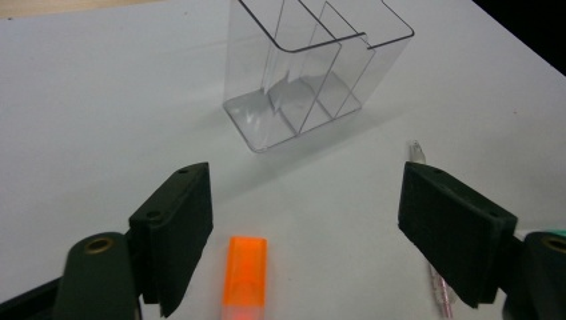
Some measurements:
Question: how far away is the spot at pixel column 355, row 190 from the camera in this shot
Give it in centimetres. Leave out the unit.
Answer: 24.0

Question: I'd like the distance from the camera to the spot at pixel column 31, row 227. Give it in centimetres. Leave out the unit.
Answer: 17.5

Question: What distance separates the spot at pixel column 178, row 71 from the camera? Give it in centimetres. Leave out the unit.
Answer: 26.1

Question: Depth of the spot at pixel column 497, row 34 from the viewer? Give it in centimetres. Leave out the unit.
Answer: 43.5

